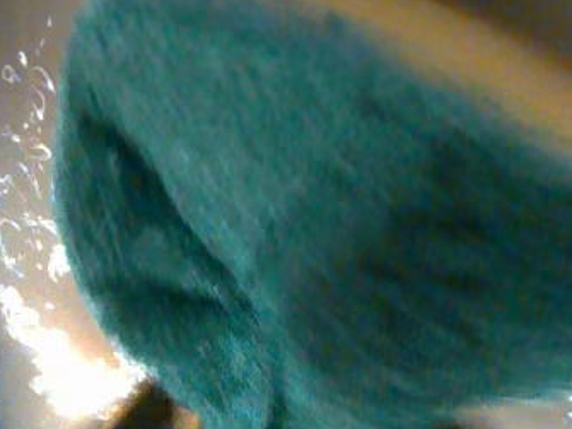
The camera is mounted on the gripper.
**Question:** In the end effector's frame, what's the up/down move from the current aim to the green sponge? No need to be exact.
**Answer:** Up: 4 centimetres

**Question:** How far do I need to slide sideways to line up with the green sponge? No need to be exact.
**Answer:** Right: 1 centimetre

